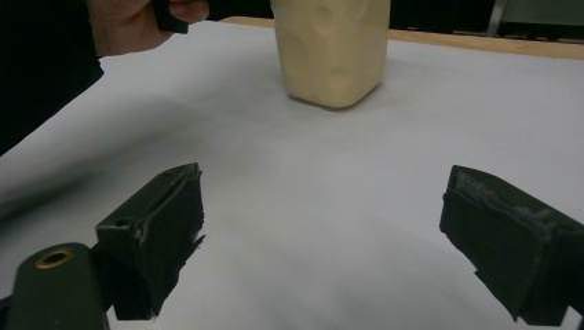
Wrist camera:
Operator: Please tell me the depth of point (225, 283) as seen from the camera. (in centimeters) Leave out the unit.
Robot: 16.6
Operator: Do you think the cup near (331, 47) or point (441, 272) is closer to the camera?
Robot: point (441, 272)
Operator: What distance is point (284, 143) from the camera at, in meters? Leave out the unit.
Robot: 0.254
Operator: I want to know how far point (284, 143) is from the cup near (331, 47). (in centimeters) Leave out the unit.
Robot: 8.6
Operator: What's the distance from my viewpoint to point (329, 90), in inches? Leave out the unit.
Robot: 10.3
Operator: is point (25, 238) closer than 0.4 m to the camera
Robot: Yes
